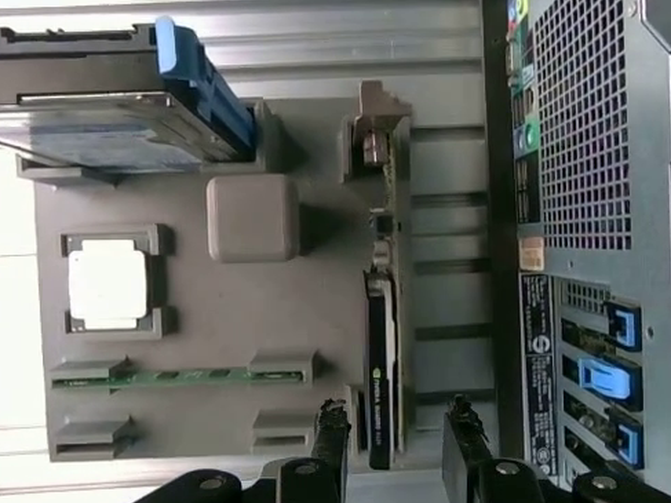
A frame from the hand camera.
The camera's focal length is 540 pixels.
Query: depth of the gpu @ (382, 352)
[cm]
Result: I'd say 24.4 centimeters.
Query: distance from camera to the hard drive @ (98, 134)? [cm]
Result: 21.9 centimeters, roughly.
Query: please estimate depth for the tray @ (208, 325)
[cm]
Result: Maybe 32.4 centimeters.
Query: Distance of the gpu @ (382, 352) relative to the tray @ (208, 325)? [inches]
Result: approx 4.9 inches
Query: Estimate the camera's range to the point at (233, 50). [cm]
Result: Approximately 32.6 centimeters.
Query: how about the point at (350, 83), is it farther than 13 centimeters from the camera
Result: yes
